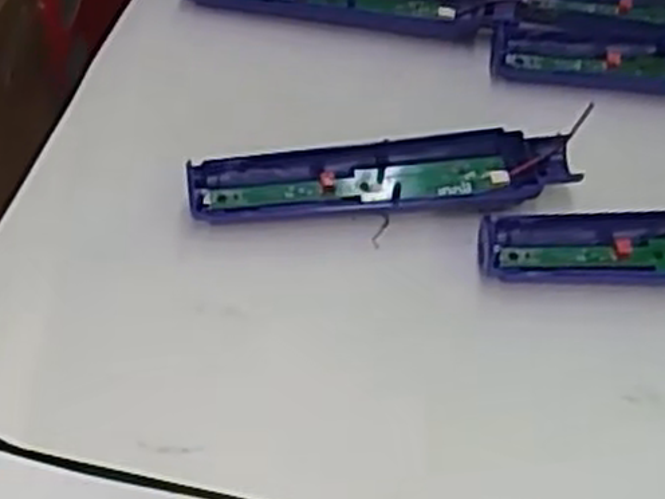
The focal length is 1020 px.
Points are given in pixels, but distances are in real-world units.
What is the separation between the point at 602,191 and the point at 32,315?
10.36 inches

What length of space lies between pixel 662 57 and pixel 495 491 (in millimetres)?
271

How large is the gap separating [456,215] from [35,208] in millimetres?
182

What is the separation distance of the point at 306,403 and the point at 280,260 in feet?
0.23

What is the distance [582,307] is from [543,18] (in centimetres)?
18.9

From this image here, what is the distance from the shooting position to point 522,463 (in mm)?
375

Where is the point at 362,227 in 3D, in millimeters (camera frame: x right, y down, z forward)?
(13, -10, 444)

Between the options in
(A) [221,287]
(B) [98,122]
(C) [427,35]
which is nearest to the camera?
(A) [221,287]

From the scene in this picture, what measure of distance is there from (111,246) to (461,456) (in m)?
0.17

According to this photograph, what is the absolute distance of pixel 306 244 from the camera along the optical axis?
0.43m

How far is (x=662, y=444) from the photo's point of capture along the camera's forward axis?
38.2 centimetres

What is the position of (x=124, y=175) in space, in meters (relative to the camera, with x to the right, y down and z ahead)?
(-0.091, -0.033, 0.446)

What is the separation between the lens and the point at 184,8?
0.54m

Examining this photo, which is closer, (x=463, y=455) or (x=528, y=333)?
(x=463, y=455)

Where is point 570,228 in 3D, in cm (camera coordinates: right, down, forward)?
(10.4, -0.9, 44.4)

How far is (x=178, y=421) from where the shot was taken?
369mm

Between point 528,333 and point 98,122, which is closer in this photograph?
point 528,333

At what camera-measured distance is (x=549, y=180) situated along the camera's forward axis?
1.506 feet

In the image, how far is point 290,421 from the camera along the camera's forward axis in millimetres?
377

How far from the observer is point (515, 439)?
38.0 centimetres

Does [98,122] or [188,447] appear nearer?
[188,447]

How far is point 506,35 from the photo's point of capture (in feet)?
1.74

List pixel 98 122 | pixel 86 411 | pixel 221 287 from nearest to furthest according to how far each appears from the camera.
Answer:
pixel 86 411 < pixel 221 287 < pixel 98 122
